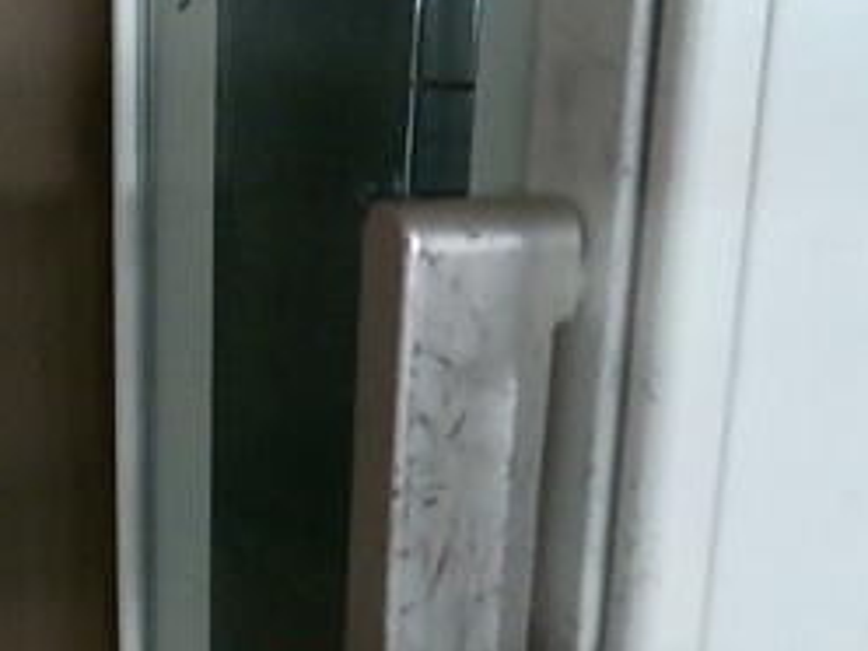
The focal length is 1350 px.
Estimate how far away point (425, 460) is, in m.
0.168
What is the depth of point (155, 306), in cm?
30.2
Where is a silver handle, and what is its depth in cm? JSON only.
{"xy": [467, 278], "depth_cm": 16.5}
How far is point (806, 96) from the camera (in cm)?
17.2
